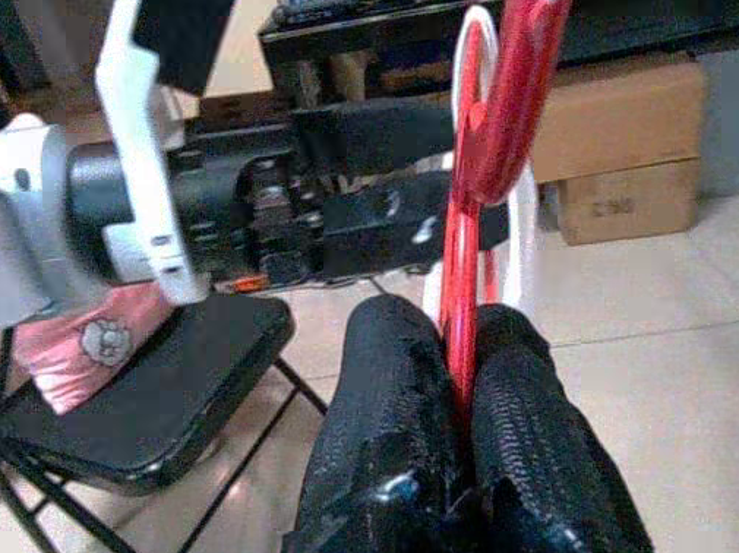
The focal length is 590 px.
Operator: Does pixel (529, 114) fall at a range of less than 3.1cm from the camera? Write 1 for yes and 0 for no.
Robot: 0
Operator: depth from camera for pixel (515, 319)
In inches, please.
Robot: 3.3in.
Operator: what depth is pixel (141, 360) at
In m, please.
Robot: Roughly 0.948m from the viewpoint.
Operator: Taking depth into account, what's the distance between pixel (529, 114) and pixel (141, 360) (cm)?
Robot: Best guess: 97.5cm.
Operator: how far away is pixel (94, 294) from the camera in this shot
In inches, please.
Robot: It's 8.4in away.
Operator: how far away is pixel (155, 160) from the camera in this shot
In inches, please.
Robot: It's roughly 7.0in from the lens.
